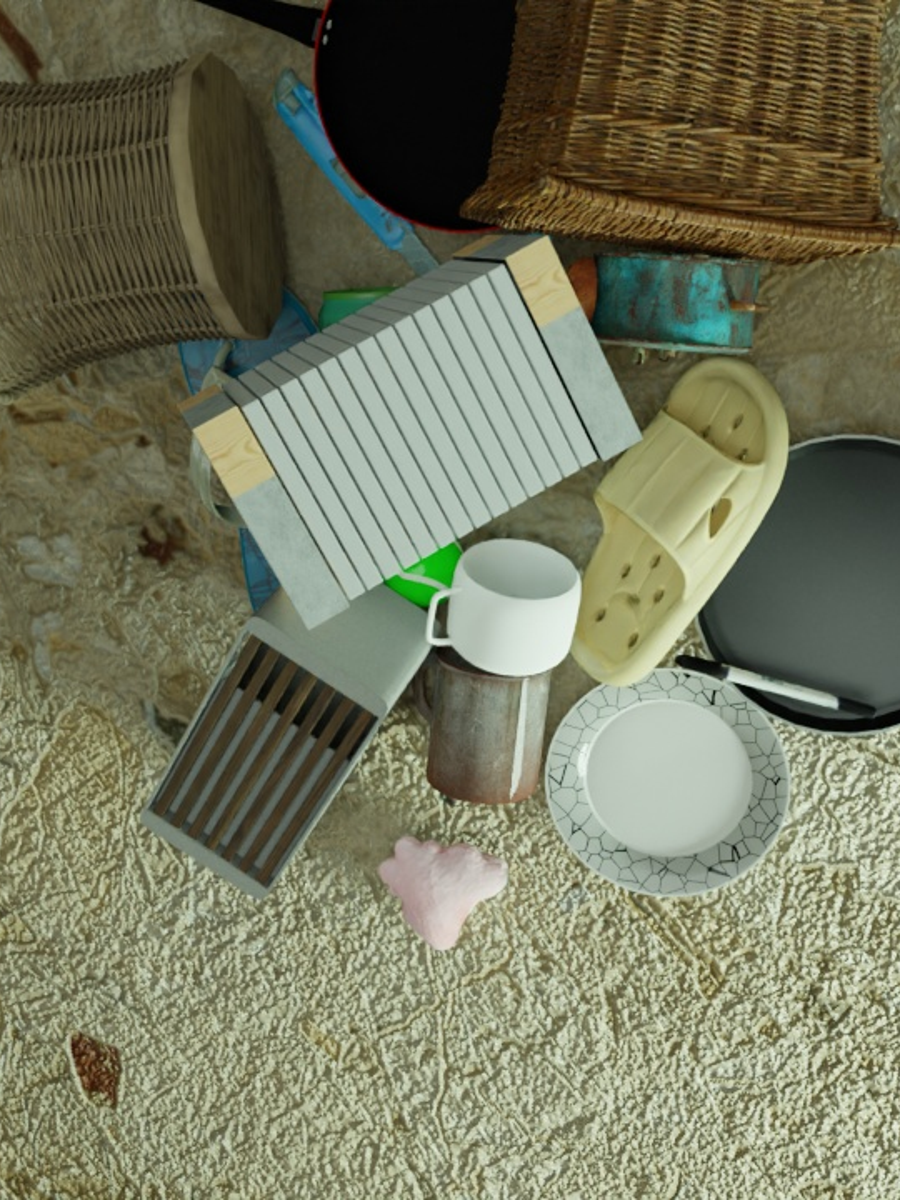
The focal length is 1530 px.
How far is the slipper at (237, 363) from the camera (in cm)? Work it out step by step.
Edges: (181, 341), (258, 609)
Real size parallel to the image plane ≈ 21.0 cm
Size in pixels = √((258 - 181)² + (609 - 341)²) = 279 px
Distance from the camera = focal length · real size / size in pixels = 1530 · 21.0 / 279 = 115.2 cm
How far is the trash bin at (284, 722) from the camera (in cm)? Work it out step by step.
Edges: (382, 586), (201, 862)
Real size parallel to the image plane ≈ 24.8 cm
Size in pixels = √((382 - 201)² + (862 - 586)²) = 330 px
Distance from the camera = focal length · real size / size in pixels = 1530 · 24.8 / 330 = 115.0 cm
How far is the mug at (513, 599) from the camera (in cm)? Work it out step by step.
Edges: (428, 607), (579, 607)
Real size parallel to the image plane ≈ 11.1 cm
Size in pixels = 579 - 428 = 151 px
Distance from the camera = focal length · real size / size in pixels = 1530 · 11.1 / 151 = 112.5 cm
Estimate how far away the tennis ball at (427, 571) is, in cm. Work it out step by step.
Edges: (387, 588), (459, 544)
Real size parallel to the image plane ≈ 6.3 cm
Size in pixels = √((459 - 387)² + (588 - 544)²) = 84 px
Distance from the camera = focal length · real size / size in pixels = 1530 · 6.3 / 84 = 114.8 cm
